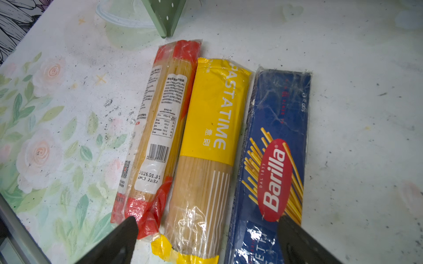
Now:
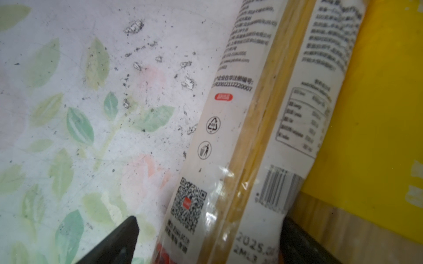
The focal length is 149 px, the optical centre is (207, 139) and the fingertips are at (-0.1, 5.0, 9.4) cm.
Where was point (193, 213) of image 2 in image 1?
[126, 171]
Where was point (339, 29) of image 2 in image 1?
[172, 88]
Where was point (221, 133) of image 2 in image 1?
[135, 137]
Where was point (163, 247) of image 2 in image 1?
[117, 191]
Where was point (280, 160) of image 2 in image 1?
[153, 141]
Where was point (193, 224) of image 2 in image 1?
[125, 175]
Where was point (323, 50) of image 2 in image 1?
[166, 97]
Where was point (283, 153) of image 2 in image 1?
[154, 138]
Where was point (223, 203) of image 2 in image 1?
[135, 162]
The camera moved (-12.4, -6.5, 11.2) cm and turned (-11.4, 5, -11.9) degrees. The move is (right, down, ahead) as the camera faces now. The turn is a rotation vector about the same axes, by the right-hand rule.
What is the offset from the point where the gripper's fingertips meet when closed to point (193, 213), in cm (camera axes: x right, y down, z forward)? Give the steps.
Same point in image 1: (126, 171)
Lens distortion: small
Corrected for the turn = (126, 171) rotated by (11.4, -5, 11.9) degrees = (107, 123)
Disparity in y = 123 - 213 = -90 px
Pixels from centre = 123 - 139 = -16 px
Depth = (focal length · move down - pixels from centre · move ahead) / disparity = (149 · (-6.5) - (-16) · 11.2) / (-90) = (-968.5 - (-179.2)) / (-90) = -789.3 / (-90) = 8.8 cm
Right of the camera ≈ -0.8 cm
Down from the camera ≈ 4.1 cm
Offset = (right, down, depth) - fingertips = (-0.8, 4.1, 8.8) - (-0.1, 5.0, 9.4) = (-0.7, -0.9, -0.6) cm
Between the fingers? maybe
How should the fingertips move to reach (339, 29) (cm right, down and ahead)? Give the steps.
Same point in image 1: (172, 88)
Lens distortion: small
Corrected for the turn = (172, 88) rotated by (11.4, -5, 11.9) degrees = (170, 42)
Disparity in x = 170 - 339 = -169 px
Pixels from centre = 170 - 207 = -37 px
Depth = (focal length · move right - pixels from centre · move ahead) / disparity = (149 · (-12.4) - (-37) · 11.2) / (-169) = (-1847.6 - (-414.4)) / (-169) = -1433.2 / (-169) = 8.5 cm
Right of the camera ≈ 7.6 cm
Down from the camera ≈ -5.9 cm
Offset = (right, down, depth) - fingertips = (7.6, -5.9, 8.5) - (-0.1, 5.0, 9.4) = (7.7, -10.9, -0.9) cm
Between the fingers? no
